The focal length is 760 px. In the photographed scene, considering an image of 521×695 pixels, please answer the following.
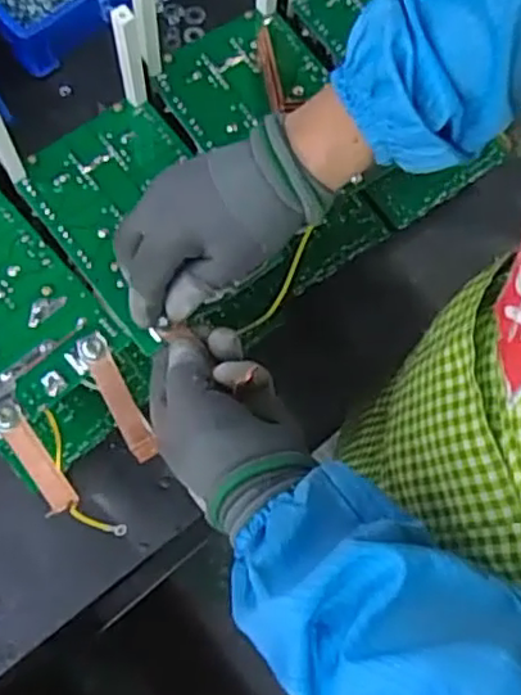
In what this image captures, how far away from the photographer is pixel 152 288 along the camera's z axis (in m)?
0.44

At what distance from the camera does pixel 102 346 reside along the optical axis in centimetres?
47.2

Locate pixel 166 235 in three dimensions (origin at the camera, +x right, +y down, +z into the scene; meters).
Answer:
(-0.052, -0.061, 0.417)

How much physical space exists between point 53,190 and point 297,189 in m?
0.19

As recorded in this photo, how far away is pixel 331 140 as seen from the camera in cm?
40.2

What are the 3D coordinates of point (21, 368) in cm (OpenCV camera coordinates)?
(-14.9, 1.3, 47.1)

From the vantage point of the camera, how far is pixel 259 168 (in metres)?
0.41

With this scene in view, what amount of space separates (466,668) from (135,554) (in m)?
0.31

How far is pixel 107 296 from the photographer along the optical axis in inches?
19.19

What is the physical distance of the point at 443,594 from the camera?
0.34 metres

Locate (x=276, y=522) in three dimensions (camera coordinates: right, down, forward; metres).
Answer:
(0.007, 0.083, 0.368)

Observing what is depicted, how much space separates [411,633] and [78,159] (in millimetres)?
360

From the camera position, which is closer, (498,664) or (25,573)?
(498,664)

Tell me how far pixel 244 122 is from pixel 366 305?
0.20 meters

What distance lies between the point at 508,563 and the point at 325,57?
366 mm

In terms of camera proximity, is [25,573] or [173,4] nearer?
[25,573]

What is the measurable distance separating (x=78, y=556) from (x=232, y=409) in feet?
0.72

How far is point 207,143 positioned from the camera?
1.721 feet

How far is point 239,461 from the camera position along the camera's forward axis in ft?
1.33

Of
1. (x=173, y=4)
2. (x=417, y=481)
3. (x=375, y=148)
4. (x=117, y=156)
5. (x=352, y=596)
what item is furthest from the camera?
(x=173, y=4)

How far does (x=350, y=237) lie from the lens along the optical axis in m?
0.60

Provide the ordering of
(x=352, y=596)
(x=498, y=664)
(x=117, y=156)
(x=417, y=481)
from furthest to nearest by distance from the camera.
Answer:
(x=117, y=156) → (x=417, y=481) → (x=352, y=596) → (x=498, y=664)

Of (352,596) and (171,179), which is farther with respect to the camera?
(171,179)
